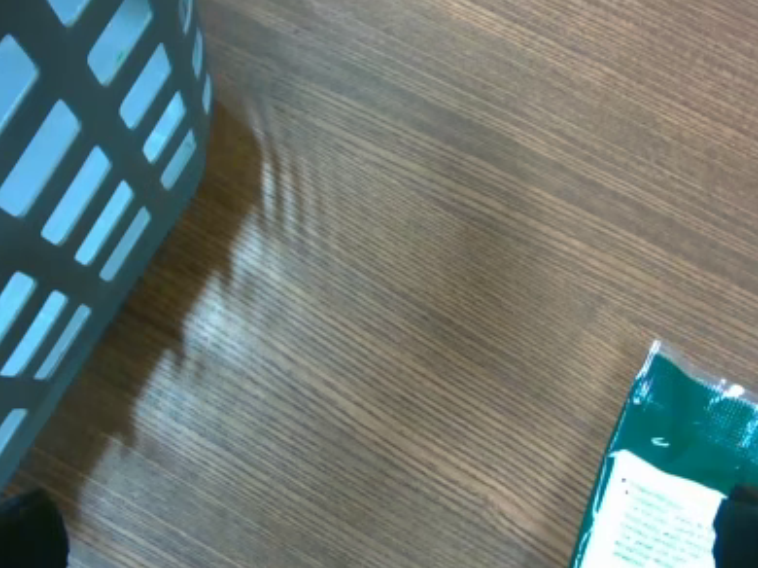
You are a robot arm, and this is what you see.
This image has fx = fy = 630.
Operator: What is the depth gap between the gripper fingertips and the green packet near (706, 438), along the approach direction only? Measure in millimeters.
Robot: 127mm
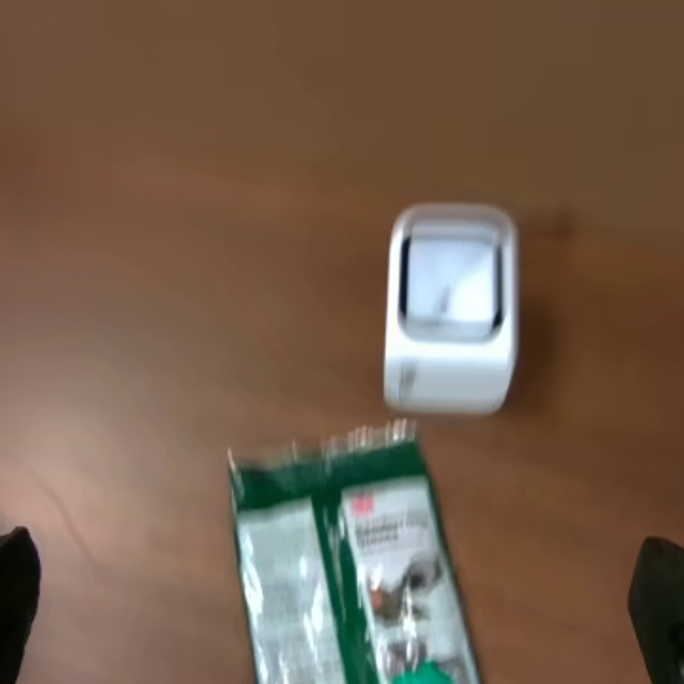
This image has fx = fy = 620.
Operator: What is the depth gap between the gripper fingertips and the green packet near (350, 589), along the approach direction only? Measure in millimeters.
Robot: 212mm
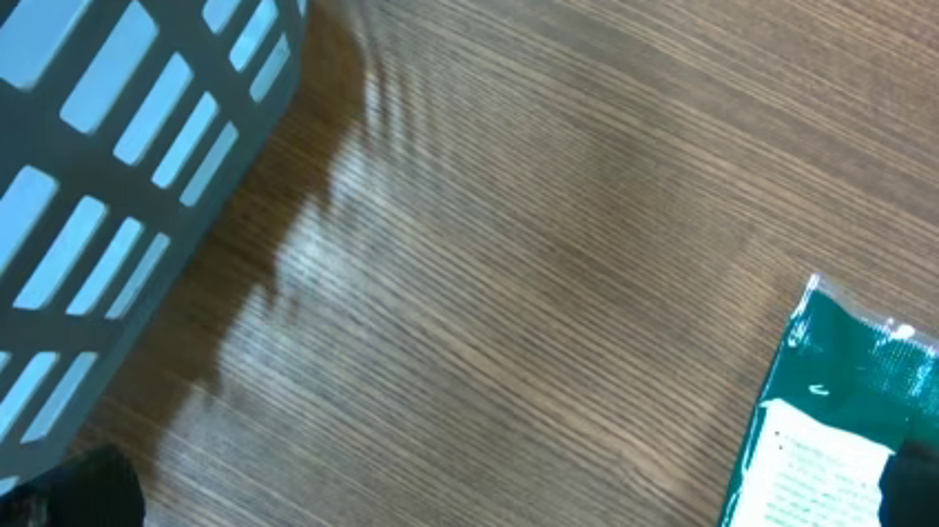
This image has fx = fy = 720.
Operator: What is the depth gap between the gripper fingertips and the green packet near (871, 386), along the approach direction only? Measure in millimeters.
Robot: 127mm
